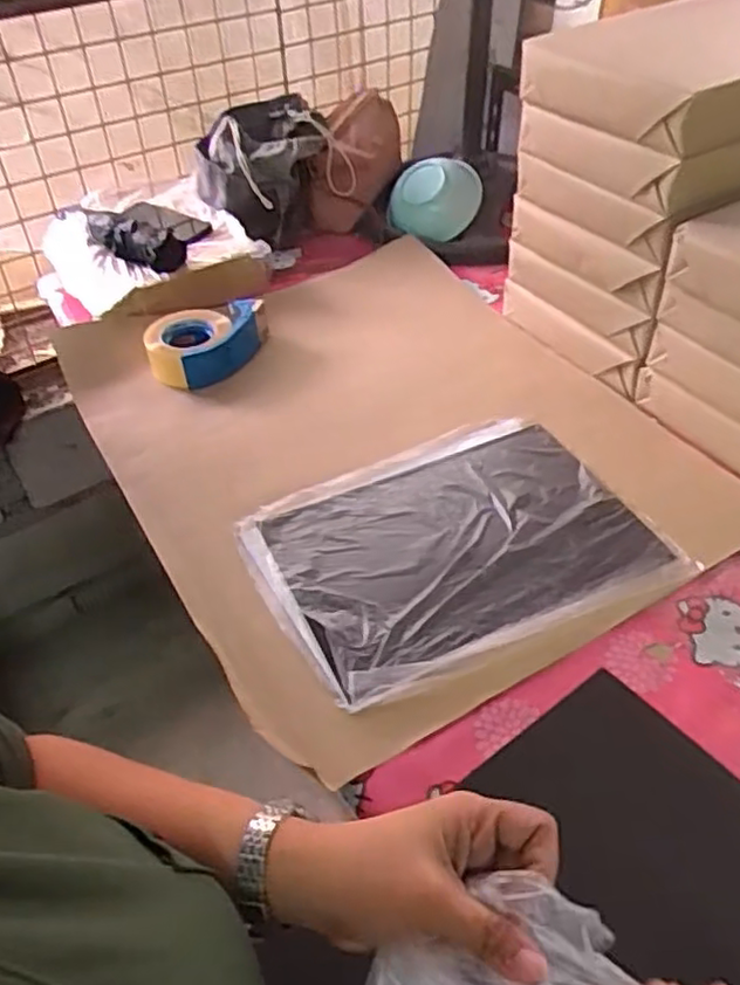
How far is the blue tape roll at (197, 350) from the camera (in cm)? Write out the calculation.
Edge pixels: (147, 357), (267, 333)
Real span ≈ 17.0 cm
Span in pixels = sqrt((267 - 147)^2 + (357 - 333)^2) = 122 px
Focal length ≈ 760 px
Depth = focal length * real span / span in pixels = 760 * 17.0 / 122 = 105.9 cm
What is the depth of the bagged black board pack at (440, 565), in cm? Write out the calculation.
Edge pixels: (278, 624), (610, 492)
Real span ≈ 38.8 cm
Span in pixels = sqrt((610 - 278)^2 + (624 - 492)^2) = 357 px
Depth = focal length * real span / span in pixels = 760 * 38.8 / 357 = 82.6 cm
